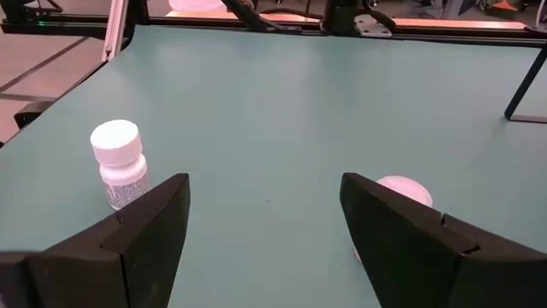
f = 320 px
1. how far in front of the tool tip is the white bottle located at (115,138), along the approach
Answer in cm. Just the number.
11.3
2. How should I move, left or right, to get my gripper in line with the white bottle located at (115,138)?
left
